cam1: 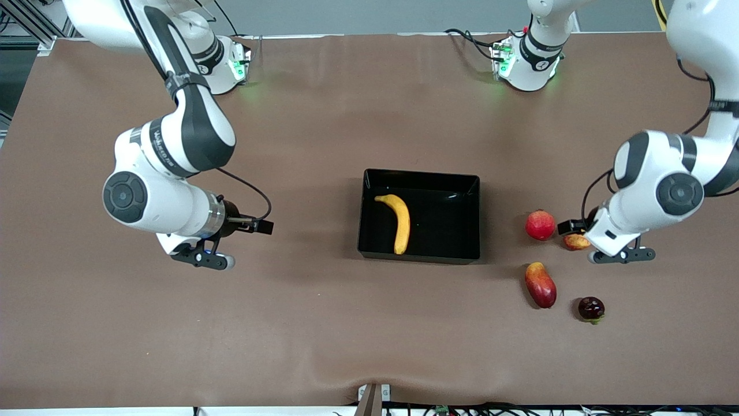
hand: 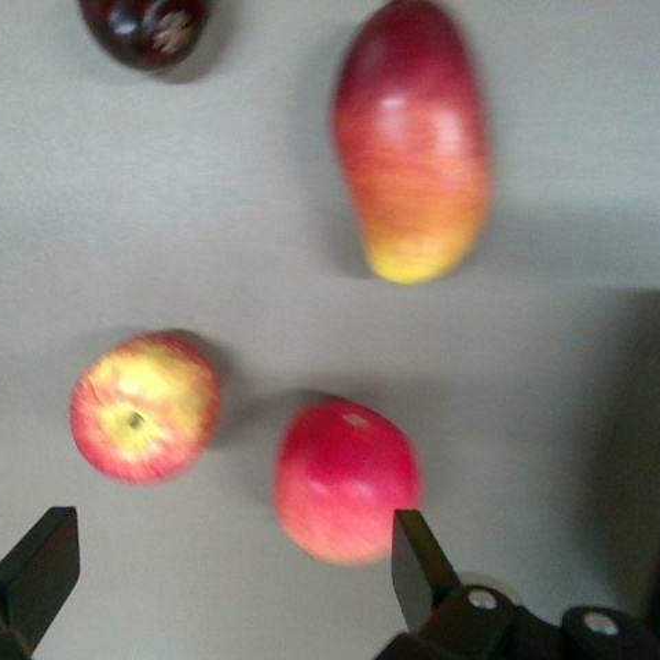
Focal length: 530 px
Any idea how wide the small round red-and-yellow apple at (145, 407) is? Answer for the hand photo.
7.7 centimeters
